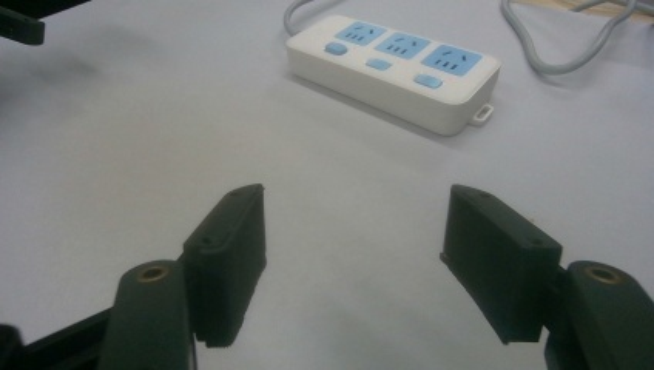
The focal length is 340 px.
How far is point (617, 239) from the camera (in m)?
0.18
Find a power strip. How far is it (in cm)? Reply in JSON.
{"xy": [394, 73], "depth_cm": 24.4}
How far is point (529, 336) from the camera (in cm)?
7.1
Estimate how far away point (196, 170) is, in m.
0.24
